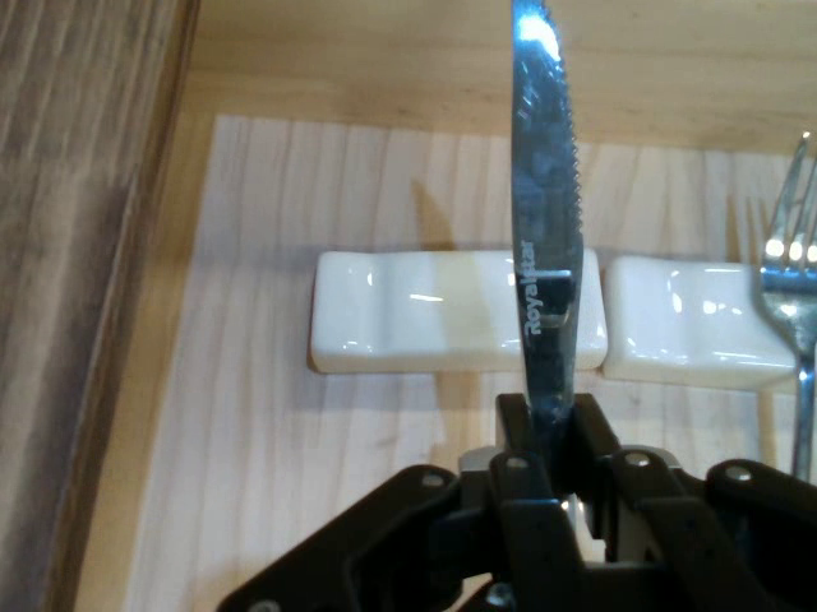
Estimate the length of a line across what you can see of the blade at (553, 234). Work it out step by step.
Real size ≈ 1.4 cm
Edges: (512, 236), (581, 233)
Size in pixels = √((581 - 512)² + (236 - 233)²) = 69 px
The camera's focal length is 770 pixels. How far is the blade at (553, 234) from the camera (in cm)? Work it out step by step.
Depth = focal length × real size / size in pixels = 770 × 1.4 / 69 = 15.6 cm
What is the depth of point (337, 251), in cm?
30.9
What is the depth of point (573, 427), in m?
0.17
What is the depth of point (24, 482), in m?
0.17
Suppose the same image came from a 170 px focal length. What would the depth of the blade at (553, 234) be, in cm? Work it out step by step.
Depth = focal length × real size / size in pixels = 170 × 1.4 / 69 = 3.4 cm
